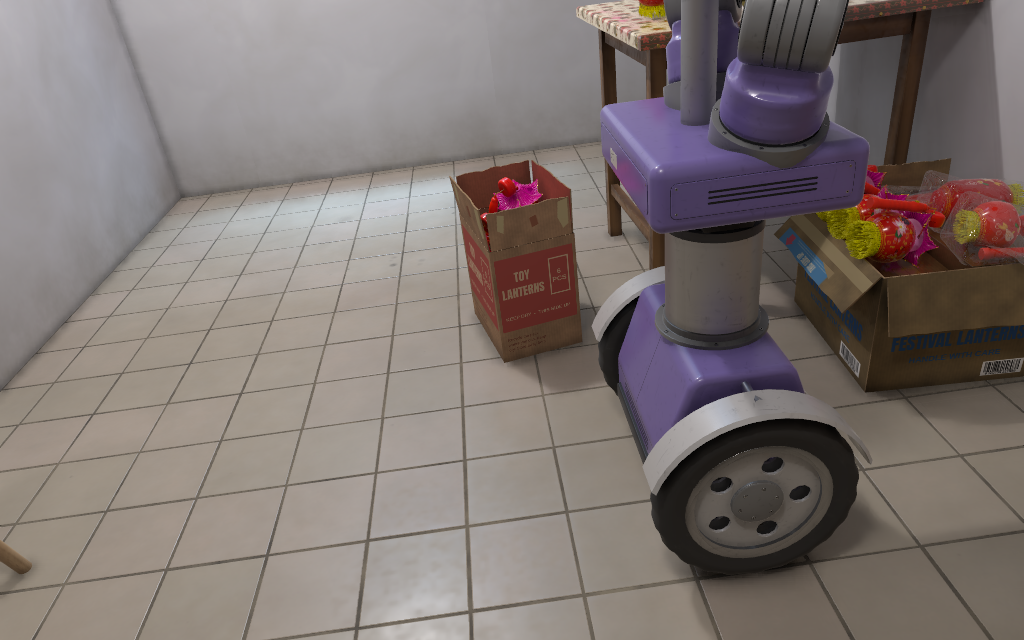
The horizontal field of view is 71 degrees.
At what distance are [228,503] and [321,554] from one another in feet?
0.97

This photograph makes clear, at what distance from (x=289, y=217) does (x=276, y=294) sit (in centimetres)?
76.4

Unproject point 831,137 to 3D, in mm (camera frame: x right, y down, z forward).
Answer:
(432, -246, 963)

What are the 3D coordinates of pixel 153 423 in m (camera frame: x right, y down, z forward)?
(-0.930, 0.269, 1.851)

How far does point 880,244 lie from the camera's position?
153.1 cm

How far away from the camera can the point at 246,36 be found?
10.449 ft

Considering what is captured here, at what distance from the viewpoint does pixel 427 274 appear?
2.44 m

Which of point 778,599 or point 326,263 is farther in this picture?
point 326,263

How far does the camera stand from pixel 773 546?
3.973 feet

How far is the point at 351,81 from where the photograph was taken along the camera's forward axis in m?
3.31

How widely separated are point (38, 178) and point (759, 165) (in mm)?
2431

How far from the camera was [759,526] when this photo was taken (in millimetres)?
1232

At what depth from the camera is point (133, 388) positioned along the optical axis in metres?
2.01

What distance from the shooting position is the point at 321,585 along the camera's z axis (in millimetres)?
1330

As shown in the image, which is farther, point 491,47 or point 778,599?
point 491,47

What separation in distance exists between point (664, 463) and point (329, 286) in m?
1.63

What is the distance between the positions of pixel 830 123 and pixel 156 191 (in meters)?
3.08

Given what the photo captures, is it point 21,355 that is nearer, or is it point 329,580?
point 329,580

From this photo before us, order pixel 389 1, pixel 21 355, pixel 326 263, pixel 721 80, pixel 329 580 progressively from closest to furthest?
1. pixel 721 80
2. pixel 329 580
3. pixel 21 355
4. pixel 326 263
5. pixel 389 1

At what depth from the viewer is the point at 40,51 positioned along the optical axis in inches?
99.10

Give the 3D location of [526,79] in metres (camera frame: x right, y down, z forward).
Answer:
(0.069, -1.138, 3.376)

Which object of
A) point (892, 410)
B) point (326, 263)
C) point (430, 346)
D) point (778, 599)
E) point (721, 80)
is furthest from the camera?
point (326, 263)

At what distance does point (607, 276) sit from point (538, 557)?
3.752 ft
